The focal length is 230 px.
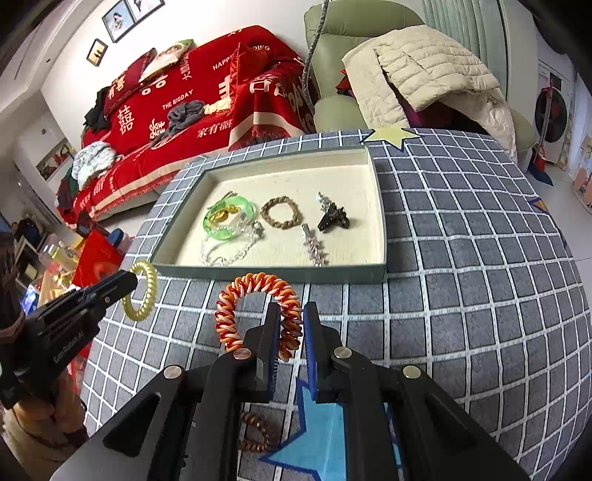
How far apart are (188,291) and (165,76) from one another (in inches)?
73.05

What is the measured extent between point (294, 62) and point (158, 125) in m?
1.148

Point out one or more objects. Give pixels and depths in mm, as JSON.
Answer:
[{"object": "red coil", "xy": [255, 289], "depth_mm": 135}]

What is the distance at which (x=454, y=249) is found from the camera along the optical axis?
20.6cm

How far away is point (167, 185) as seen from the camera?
49.52 inches

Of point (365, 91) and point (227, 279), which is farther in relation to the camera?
point (365, 91)

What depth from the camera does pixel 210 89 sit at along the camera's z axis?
121.4 cm

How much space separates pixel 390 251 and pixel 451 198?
134mm

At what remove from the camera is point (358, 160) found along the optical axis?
12.76 inches

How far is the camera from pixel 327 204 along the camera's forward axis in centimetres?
28.6

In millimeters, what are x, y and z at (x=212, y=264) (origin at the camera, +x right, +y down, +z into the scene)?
(-100, 15, 284)

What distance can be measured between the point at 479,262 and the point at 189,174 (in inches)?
22.41

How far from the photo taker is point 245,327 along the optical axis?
8.77 inches

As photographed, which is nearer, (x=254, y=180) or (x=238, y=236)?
(x=238, y=236)

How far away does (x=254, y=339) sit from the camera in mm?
88

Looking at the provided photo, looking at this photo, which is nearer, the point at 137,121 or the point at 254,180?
the point at 254,180

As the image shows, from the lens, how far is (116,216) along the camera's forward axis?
1.720 meters

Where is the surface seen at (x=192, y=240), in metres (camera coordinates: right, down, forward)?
(-0.148, -0.019, 0.325)
